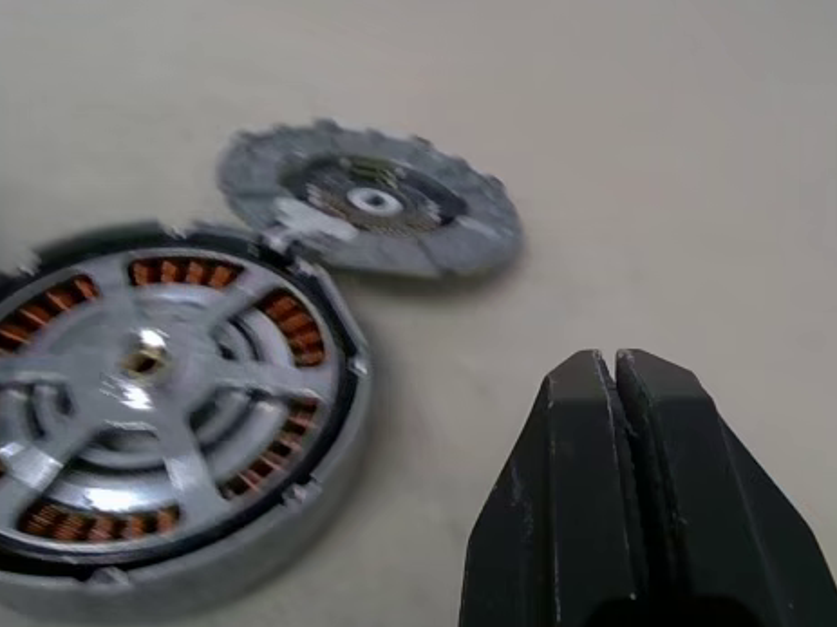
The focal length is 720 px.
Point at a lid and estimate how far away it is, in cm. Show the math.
Pixel: (371, 201)
Endpoints: (220, 174), (518, 229)
Apparent span = sqrt((518 - 220)^2 + (229 - 174)^2) = 303 px
Actual span ≈ 8.9 cm
Distance from the camera = focal length * actual span / apparent span = 720 * 8.9 / 303 = 21.1 cm
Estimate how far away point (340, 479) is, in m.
0.156
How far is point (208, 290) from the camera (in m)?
0.170
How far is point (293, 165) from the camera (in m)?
0.218
